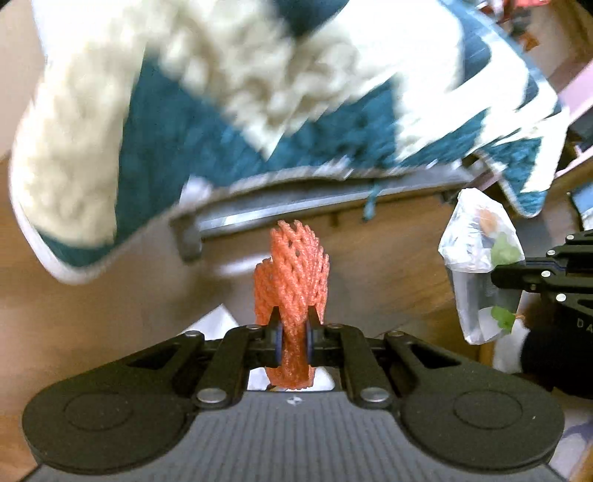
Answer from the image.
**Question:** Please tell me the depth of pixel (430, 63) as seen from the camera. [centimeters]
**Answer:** 14.4 centimeters

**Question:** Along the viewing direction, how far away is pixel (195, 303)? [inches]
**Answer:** 15.5 inches

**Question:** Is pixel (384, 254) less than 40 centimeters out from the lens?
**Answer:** No

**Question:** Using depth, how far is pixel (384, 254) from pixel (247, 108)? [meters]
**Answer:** 0.407 meters

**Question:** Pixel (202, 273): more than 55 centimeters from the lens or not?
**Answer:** No

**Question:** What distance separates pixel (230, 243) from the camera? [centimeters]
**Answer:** 43.7 centimeters

